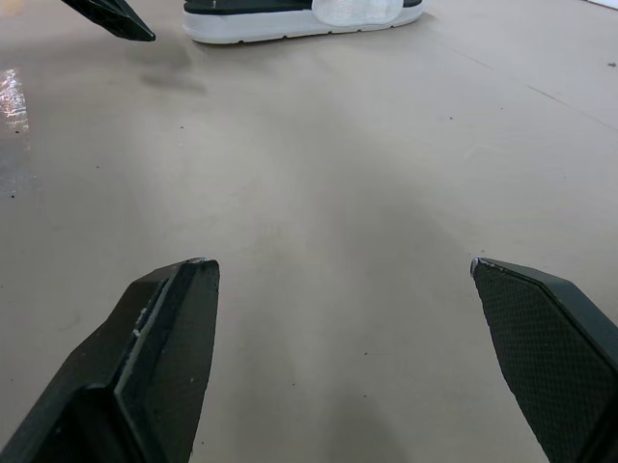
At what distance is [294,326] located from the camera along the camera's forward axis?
0.146m

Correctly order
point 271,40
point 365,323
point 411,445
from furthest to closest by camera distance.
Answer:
point 271,40
point 365,323
point 411,445

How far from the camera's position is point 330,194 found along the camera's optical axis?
0.206 meters

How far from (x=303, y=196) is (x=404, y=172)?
6.3 centimetres

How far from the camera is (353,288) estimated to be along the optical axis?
0.161 metres

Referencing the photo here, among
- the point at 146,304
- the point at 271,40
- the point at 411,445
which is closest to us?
the point at 146,304

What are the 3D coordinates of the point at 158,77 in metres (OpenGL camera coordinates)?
(-0.123, 0.127, -0.306)

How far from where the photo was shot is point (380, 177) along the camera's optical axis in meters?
0.217

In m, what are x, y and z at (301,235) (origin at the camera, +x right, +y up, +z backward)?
(-0.004, -0.001, -0.183)

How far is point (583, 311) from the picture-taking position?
6.6 cm

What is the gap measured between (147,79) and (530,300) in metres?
0.320

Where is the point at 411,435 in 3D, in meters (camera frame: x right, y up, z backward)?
(0.031, -0.062, -0.116)

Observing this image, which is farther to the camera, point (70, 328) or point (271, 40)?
point (271, 40)

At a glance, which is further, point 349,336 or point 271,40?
point 271,40

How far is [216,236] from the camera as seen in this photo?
18.1cm

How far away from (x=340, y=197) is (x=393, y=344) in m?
0.089

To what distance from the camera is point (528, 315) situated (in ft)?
0.250

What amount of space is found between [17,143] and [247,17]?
21.4 cm

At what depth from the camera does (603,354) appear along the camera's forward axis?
0.191ft

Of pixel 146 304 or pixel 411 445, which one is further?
pixel 411 445

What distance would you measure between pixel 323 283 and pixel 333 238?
0.028 metres

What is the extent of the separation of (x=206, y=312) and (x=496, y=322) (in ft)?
0.224

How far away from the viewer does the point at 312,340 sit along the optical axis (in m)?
0.142
